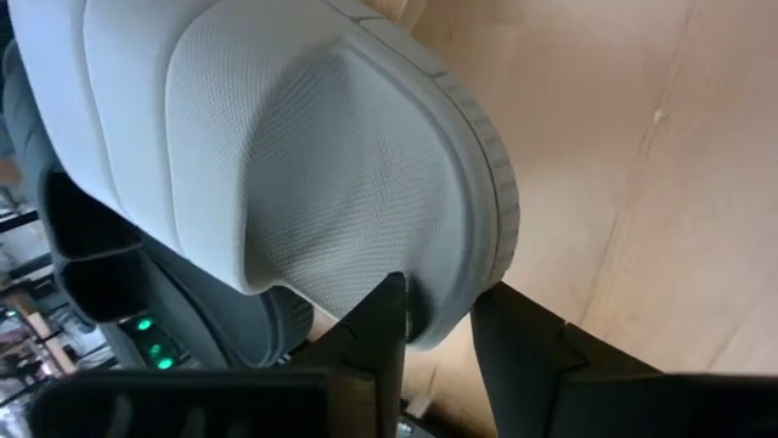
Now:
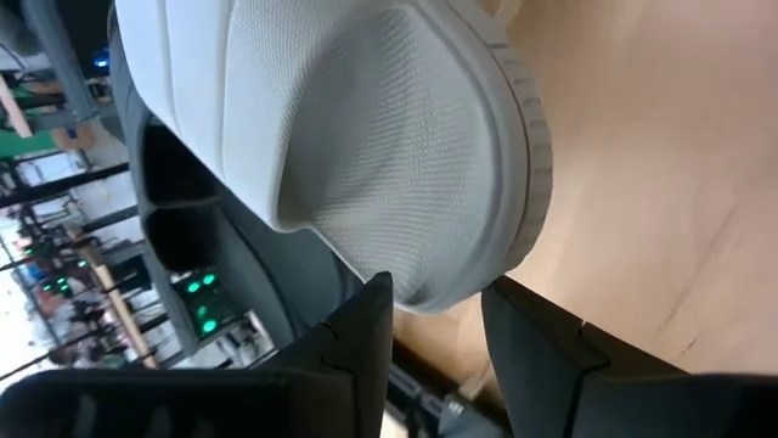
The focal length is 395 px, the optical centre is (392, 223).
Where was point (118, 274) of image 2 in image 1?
[54, 321]
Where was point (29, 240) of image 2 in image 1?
out of view
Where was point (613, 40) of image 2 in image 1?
[499, 75]
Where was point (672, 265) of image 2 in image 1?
[577, 274]
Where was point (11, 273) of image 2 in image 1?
out of view
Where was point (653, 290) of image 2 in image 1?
[564, 298]
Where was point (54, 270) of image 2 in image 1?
out of view
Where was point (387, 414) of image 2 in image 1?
out of view
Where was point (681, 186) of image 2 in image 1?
[573, 203]
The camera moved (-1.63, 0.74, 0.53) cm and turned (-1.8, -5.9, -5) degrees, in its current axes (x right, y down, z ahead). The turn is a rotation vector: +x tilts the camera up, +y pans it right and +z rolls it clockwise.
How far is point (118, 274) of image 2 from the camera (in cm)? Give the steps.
In image 1: (54, 321)
Lens distortion: small
Without the rotation = (54, 321) rotated by (1.8, 5.9, 5) degrees = (115, 275)
Parallax in x = 115 - 118 = -3 px, too small to triangulate
Depth by eye ≈ 269.1 cm
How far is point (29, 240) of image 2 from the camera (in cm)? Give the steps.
In image 1: out of view, so can't triangulate
Depth by eye ≈ 270.3 cm
